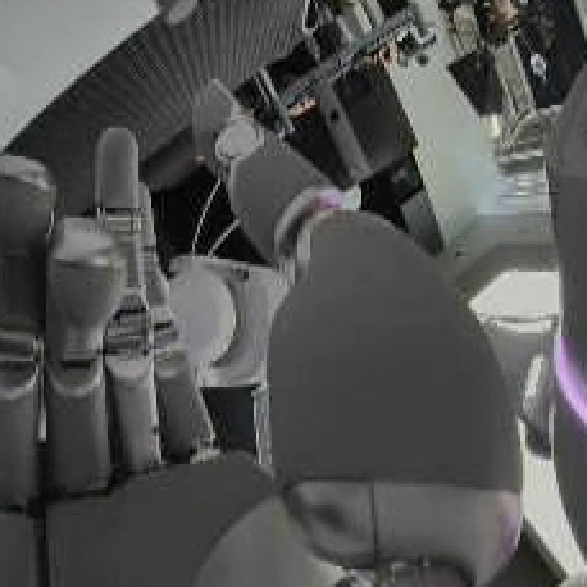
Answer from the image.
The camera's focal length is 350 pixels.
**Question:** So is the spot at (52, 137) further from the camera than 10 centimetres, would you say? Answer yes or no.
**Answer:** yes

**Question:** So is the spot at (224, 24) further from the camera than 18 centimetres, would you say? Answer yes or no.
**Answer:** yes

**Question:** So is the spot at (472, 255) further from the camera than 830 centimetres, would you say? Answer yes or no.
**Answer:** no

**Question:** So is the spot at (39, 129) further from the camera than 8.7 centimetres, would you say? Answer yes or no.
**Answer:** yes

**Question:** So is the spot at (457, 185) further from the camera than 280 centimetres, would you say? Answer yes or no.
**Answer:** yes

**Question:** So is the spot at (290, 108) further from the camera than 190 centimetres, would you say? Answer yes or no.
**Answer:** no

